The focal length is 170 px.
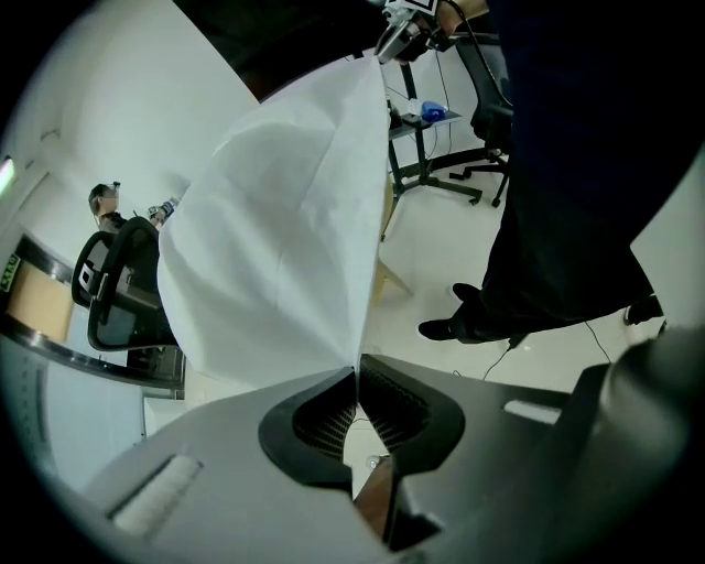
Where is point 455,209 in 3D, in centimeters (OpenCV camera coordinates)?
(68.2, -45.1, 99.3)

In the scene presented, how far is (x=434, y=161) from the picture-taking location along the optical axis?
3.794 feet

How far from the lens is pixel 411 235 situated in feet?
3.38

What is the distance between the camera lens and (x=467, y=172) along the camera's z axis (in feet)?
3.41

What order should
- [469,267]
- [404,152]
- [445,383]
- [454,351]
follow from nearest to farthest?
[445,383]
[454,351]
[469,267]
[404,152]

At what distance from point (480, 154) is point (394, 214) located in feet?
3.41

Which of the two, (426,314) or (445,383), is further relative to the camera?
(426,314)

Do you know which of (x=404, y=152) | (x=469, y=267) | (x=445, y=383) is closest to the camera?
(x=445, y=383)

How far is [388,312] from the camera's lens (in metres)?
0.89

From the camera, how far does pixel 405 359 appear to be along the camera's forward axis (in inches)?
30.24

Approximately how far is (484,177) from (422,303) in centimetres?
115.3

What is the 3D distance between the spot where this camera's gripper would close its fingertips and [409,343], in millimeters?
790

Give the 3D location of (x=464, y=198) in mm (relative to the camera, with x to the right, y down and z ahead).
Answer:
(775, -550, 1001)

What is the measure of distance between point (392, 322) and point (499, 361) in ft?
1.94

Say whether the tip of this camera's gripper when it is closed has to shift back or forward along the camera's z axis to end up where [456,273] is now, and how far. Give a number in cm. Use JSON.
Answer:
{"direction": "forward", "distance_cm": 73.9}

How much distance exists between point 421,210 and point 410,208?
8.1 cm

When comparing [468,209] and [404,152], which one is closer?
[468,209]

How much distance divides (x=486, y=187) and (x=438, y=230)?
0.59m

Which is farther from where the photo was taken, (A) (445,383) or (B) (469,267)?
(B) (469,267)

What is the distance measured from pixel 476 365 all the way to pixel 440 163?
1490 mm

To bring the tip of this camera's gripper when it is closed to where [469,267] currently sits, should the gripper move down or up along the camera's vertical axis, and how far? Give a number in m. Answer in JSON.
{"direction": "up", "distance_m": 0.103}

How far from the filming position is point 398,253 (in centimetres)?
100.8

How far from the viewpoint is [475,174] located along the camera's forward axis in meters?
1.05

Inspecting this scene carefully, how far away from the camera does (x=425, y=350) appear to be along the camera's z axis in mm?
753

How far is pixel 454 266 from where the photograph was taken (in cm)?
86.9

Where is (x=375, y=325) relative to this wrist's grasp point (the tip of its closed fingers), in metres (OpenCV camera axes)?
(0.100, 0.220, 0.776)

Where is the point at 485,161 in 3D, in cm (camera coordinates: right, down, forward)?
(116.1, -102.7, 108.4)
